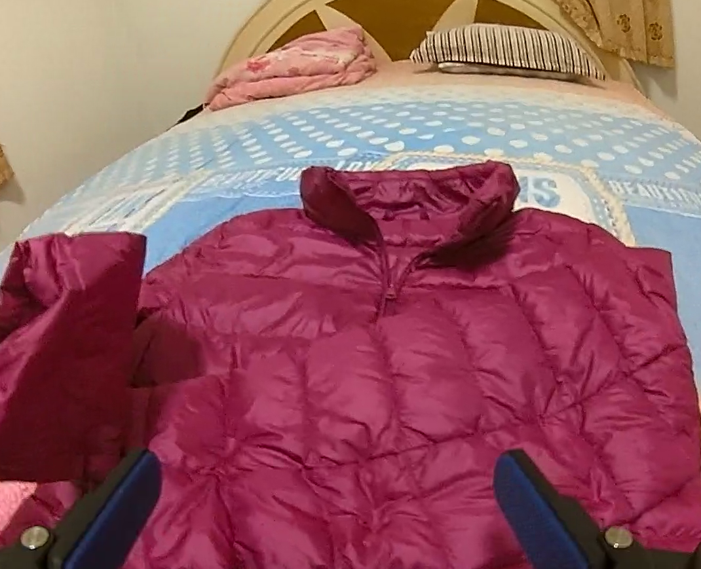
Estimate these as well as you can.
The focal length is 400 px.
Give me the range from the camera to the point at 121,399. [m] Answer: 0.170m, roughly.
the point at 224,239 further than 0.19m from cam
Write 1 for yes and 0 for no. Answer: 1
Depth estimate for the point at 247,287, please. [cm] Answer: I'd say 28.5cm.
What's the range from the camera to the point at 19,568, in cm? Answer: It's roughly 4.0cm from the lens.
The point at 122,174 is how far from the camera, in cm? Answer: Approximately 82.4cm.
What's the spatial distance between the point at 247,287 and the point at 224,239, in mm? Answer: Estimated: 82mm.
